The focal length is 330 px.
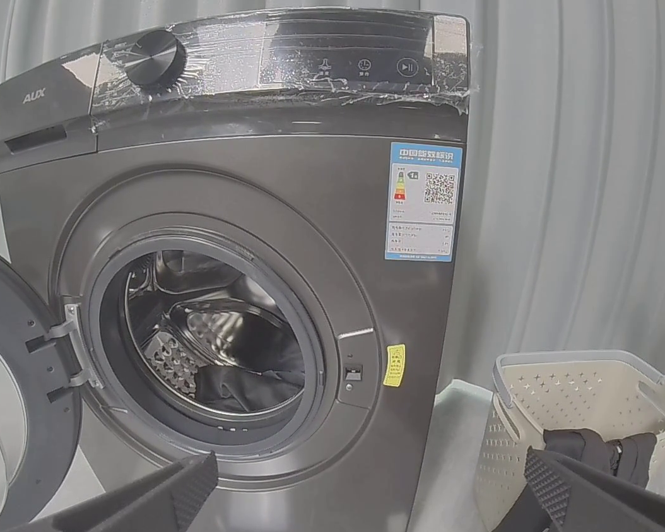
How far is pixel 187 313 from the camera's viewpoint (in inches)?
28.42

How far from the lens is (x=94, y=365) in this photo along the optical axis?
0.414 meters

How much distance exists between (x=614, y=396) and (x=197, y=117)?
95.5cm

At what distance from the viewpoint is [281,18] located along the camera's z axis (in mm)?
268

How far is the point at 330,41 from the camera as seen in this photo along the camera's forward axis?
0.871ft

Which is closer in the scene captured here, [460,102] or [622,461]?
[460,102]

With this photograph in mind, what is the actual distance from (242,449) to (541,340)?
3.155ft

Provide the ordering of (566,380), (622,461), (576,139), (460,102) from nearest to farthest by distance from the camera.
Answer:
1. (460,102)
2. (622,461)
3. (566,380)
4. (576,139)

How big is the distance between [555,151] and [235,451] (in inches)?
40.11

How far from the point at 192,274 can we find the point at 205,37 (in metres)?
0.507

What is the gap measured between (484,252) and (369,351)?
0.712m

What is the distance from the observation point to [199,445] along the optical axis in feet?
1.406

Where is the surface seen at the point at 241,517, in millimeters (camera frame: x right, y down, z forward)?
(-166, 427, 464)

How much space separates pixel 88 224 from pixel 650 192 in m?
1.436

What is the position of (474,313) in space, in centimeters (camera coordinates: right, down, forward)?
(44.8, 14.8, 97.4)

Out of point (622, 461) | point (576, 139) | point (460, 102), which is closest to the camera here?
point (460, 102)

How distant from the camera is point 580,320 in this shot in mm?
923

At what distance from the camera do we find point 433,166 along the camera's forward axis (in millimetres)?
290

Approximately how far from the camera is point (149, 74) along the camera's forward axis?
0.884 feet

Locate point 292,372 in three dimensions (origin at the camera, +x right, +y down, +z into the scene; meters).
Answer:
(-0.094, 0.240, 0.724)

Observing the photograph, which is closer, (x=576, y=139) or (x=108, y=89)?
(x=108, y=89)

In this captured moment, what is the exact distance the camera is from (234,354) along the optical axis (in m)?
0.725

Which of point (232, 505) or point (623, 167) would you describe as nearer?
point (232, 505)
